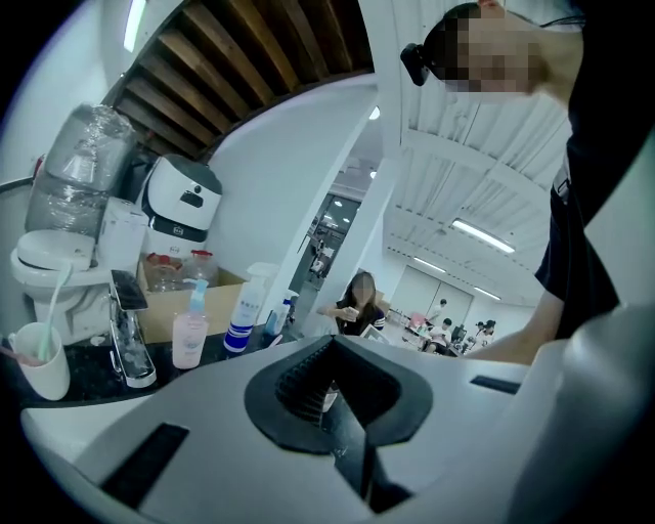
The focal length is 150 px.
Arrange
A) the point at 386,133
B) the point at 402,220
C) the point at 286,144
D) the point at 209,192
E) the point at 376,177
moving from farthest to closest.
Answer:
the point at 402,220
the point at 376,177
the point at 386,133
the point at 286,144
the point at 209,192

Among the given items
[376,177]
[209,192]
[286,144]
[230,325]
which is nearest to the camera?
[230,325]

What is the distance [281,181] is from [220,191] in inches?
20.43

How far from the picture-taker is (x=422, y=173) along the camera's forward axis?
190.6 centimetres

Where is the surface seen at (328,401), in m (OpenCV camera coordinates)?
(-0.003, 0.357, 0.310)

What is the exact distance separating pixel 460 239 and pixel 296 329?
147.03 inches

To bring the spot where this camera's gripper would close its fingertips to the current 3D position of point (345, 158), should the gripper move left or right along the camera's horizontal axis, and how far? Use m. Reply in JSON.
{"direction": "right", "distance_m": 0.104}

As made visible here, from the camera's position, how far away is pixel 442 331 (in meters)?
3.01

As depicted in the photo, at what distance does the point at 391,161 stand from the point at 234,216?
1875 mm

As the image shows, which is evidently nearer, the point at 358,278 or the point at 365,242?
the point at 358,278

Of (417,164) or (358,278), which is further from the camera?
(417,164)

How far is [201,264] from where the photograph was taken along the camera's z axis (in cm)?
85.4

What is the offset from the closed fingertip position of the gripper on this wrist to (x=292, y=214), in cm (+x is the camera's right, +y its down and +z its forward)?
(-23.2, -33.4, 79.2)

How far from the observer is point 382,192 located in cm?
164.7

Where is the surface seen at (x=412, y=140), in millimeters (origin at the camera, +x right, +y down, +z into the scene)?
(918, -1319, 1323)

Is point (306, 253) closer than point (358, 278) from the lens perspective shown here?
No

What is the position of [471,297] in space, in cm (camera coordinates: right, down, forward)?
(440.2, 114.1, 373.2)

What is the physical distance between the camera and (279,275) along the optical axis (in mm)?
880

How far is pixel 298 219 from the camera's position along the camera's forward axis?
2.897 ft

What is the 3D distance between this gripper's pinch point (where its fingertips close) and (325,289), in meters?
1.55

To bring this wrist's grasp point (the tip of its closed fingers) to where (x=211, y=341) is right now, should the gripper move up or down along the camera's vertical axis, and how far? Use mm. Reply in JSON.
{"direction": "down", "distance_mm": 160}

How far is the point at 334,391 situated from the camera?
1.173ft

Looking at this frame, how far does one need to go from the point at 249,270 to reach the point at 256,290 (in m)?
0.05

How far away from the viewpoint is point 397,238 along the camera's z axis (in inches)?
174.36

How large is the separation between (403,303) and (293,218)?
181.33 inches

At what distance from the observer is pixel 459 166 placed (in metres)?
1.41

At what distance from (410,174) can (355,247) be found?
160.4 centimetres
